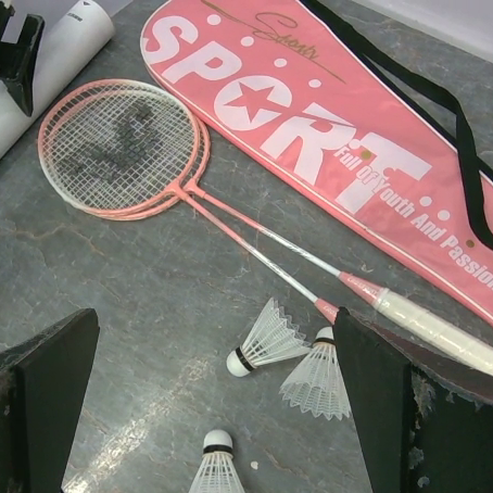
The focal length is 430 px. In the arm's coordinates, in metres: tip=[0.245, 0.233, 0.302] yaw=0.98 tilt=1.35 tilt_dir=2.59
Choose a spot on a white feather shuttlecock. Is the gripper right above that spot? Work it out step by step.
White feather shuttlecock: at (320, 386)
Spot straight below the gripper: (265, 421)
Offset right in the picture ~ 0.050 m
Offset up in the picture ~ 0.020 m
Picture right, in the arm's axes = (cos(yaw), sin(yaw)) = (cos(0.98), sin(0.98)) = (0.557, 0.830)
Picture up, in the arm's axes = (-sin(yaw), cos(yaw)) = (-0.830, 0.557)
Move = offset right * picture right + offset up * picture up = 0.050 * (0.557, 0.830) + 0.020 * (-0.830, 0.557) = (0.011, 0.053) m
Goal = tip + move = (0.245, 0.233) + (0.011, 0.053) = (0.256, 0.286) m
Length of the move = sqrt(0.011**2 + 0.053**2) = 0.054 m
Lined up (within 0.02 m)? 0.054 >= 0.02, so no
